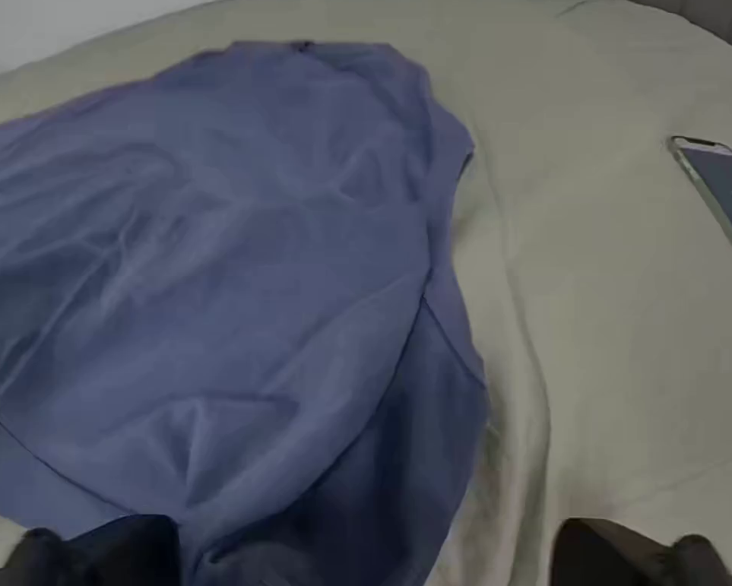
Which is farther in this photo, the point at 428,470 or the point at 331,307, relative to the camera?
the point at 331,307

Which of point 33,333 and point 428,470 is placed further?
point 33,333

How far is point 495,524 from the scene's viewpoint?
0.439 feet

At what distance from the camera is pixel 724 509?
0.398 feet

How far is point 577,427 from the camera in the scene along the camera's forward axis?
6.03 inches

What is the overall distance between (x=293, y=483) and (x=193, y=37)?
27.35 inches

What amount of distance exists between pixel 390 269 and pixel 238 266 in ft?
0.307

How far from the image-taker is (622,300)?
0.631 feet

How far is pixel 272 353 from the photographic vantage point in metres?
0.219

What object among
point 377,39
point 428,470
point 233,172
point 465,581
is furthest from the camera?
point 377,39

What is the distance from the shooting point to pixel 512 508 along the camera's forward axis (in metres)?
0.136

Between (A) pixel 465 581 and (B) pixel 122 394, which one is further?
(B) pixel 122 394

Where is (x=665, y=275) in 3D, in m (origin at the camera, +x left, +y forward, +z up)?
(-0.164, 0.201, 0.012)

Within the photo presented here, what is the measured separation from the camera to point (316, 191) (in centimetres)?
29.2

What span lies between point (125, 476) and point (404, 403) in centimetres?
14.5

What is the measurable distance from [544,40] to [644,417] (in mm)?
486

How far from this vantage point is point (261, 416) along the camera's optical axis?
19.4 cm

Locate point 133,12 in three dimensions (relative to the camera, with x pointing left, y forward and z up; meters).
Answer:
(0.626, 0.908, 0.770)

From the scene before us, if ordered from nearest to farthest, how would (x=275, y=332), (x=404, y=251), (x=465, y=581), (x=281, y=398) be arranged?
(x=465, y=581)
(x=281, y=398)
(x=275, y=332)
(x=404, y=251)

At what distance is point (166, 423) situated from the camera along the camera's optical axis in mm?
195

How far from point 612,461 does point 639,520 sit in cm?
2.6

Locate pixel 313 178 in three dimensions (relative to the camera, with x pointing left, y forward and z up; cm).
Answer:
(3.7, 30.1, 8.2)

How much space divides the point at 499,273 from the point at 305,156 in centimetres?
18.2
